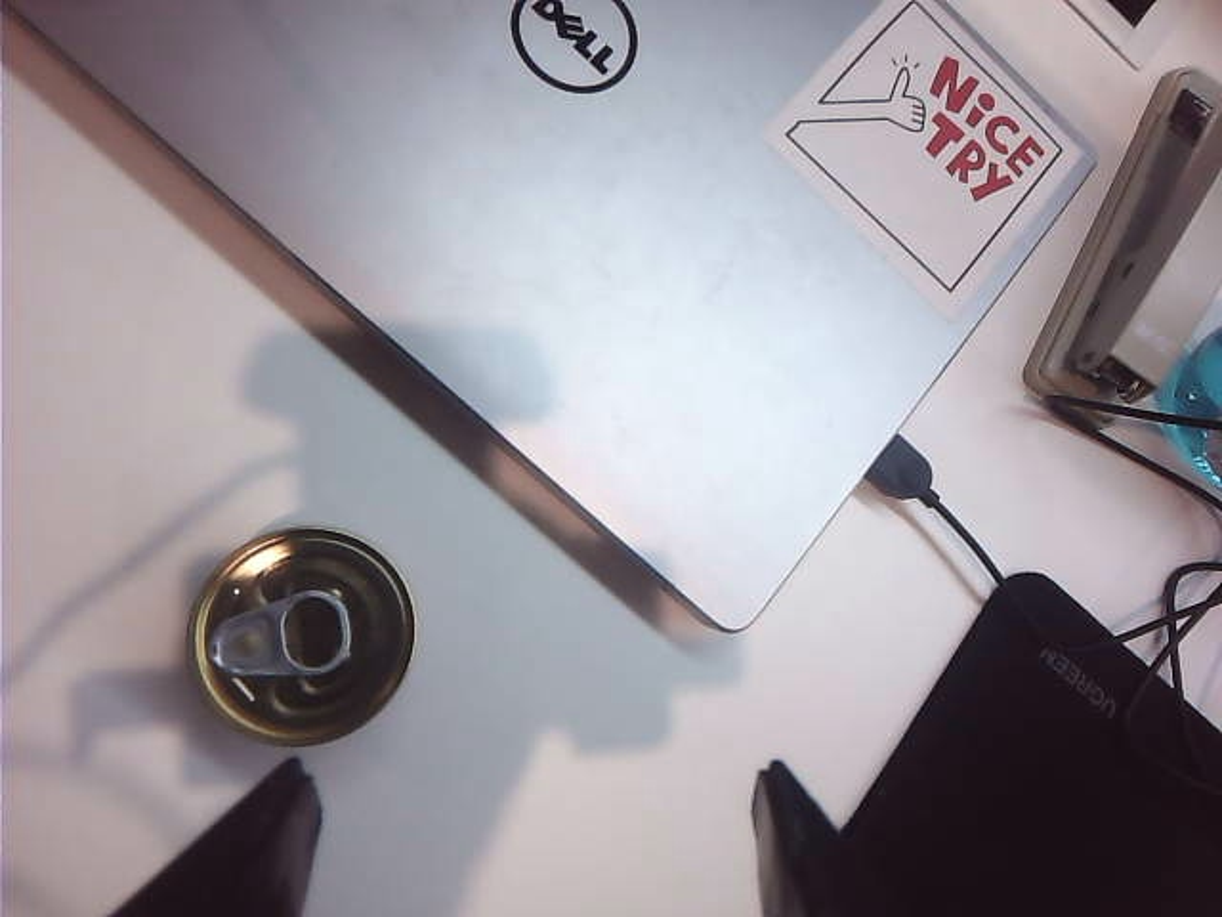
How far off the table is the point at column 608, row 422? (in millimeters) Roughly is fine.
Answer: It's 21 millimetres up.
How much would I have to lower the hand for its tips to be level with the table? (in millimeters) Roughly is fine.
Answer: The tips are 171 millimetres up.
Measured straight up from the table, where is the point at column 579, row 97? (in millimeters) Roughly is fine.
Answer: Its height is 21 millimetres.
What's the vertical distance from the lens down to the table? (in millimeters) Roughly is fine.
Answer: It's 271 millimetres up.
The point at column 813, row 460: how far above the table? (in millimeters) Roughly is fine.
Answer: Its height is 21 millimetres.
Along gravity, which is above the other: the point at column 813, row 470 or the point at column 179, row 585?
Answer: It's the point at column 813, row 470.
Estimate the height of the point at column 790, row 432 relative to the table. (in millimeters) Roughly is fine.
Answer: It's 21 millimetres up.
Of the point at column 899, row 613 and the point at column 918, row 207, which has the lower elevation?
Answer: It's the point at column 899, row 613.
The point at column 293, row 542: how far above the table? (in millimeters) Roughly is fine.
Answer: Its height is 36 millimetres.
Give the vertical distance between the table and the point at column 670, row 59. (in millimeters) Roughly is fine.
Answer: Its height is 21 millimetres.
